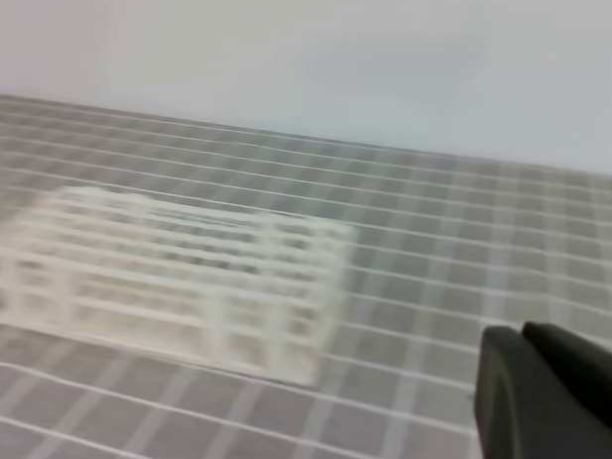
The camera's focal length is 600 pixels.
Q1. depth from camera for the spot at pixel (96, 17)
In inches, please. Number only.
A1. 32.3

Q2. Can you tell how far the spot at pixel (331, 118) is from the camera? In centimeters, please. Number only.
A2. 74.9

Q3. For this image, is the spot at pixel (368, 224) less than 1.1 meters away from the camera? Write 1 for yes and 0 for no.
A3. 1

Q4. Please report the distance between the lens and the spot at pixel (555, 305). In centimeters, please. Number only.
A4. 46.6

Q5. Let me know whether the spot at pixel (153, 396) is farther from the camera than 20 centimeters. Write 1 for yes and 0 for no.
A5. 1

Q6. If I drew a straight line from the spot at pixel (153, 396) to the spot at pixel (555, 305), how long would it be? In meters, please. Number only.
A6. 0.303

